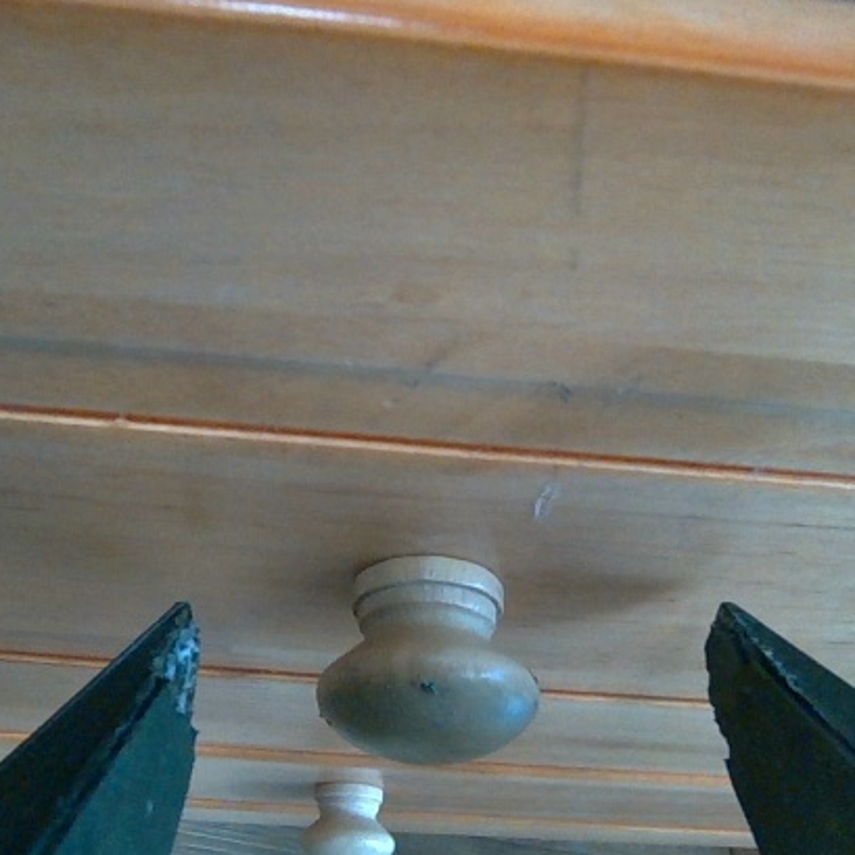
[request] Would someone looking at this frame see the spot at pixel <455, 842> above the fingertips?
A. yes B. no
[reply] B.
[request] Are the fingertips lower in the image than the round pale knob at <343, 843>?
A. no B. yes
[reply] A.
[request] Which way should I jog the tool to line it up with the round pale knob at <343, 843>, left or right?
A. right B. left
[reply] B.
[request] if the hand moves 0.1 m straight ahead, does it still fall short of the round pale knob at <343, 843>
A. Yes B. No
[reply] B.
